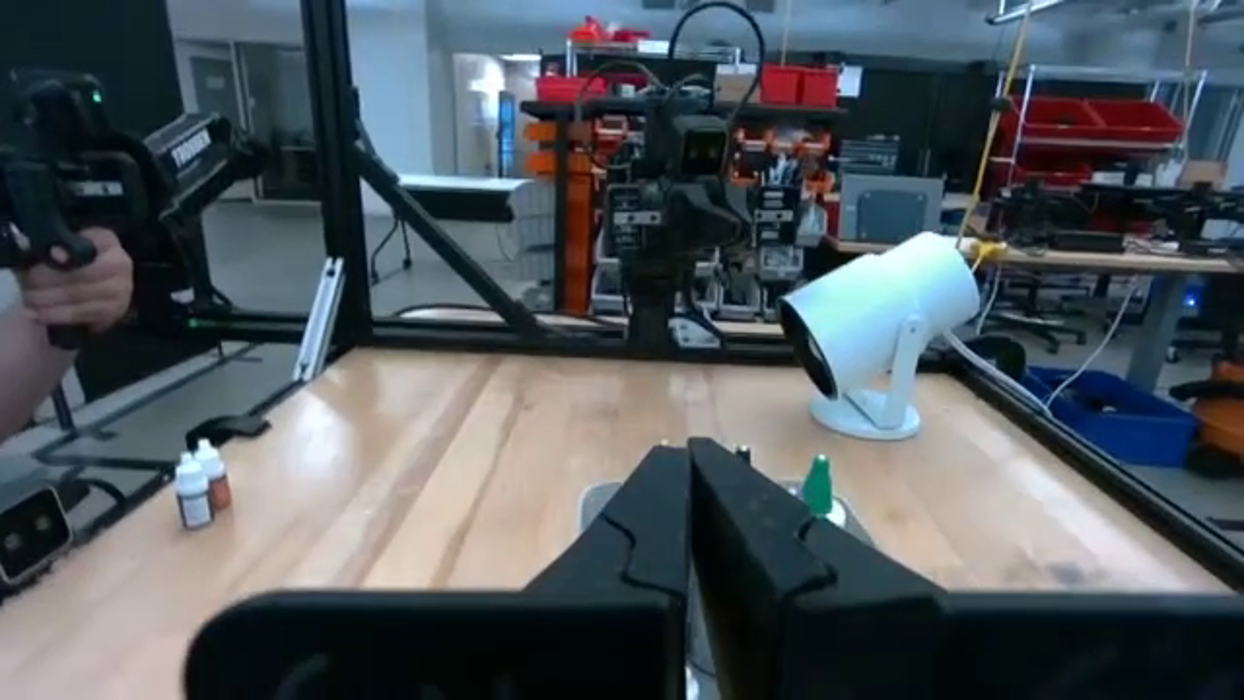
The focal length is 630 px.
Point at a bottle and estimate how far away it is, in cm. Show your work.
Position in the image: (191, 479)
Edge pixels: (186, 451), (198, 528)
Apparent span = sqrt((198 - 186)^2 + (528 - 451)^2) = 78 px
Physical span ≈ 5.1 cm
Depth = focal length * physical span / apparent span = 630 * 5.1 / 78 = 41.2 cm
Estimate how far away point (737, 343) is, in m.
0.80
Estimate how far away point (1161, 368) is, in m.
2.52
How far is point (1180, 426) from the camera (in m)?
2.18
